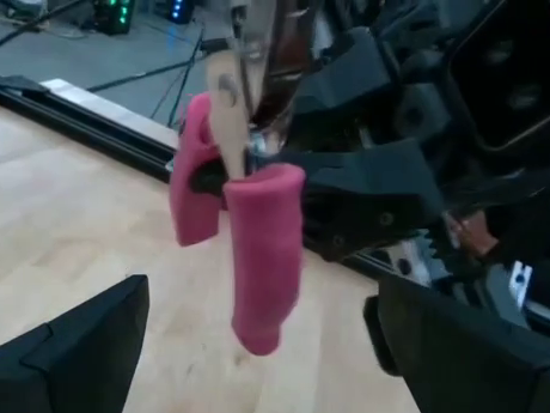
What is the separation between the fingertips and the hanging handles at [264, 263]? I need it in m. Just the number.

0.008

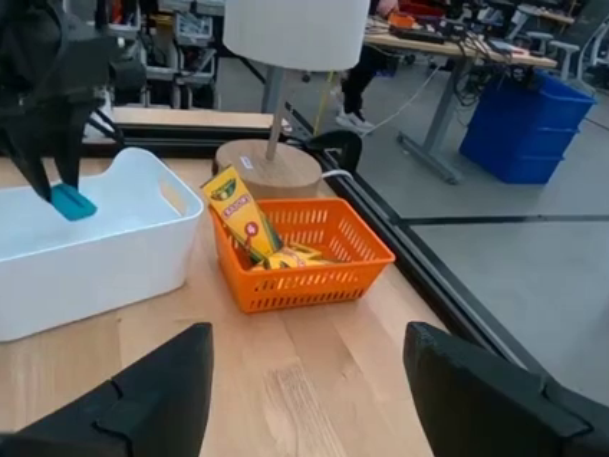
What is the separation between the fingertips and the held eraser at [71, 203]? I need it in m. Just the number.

0.338

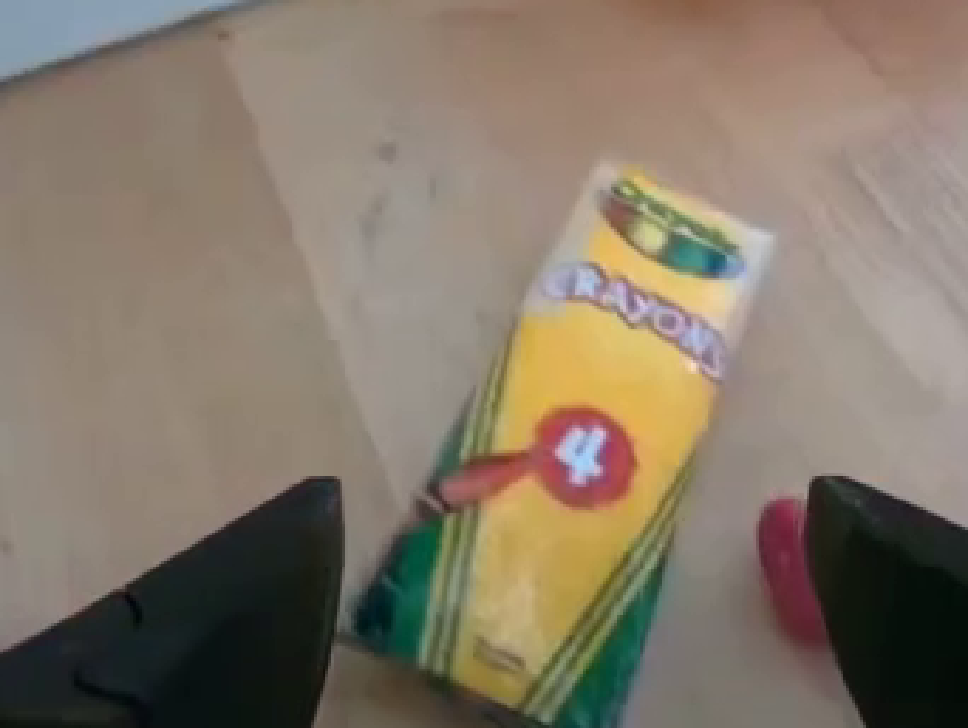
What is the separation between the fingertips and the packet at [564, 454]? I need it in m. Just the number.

0.019

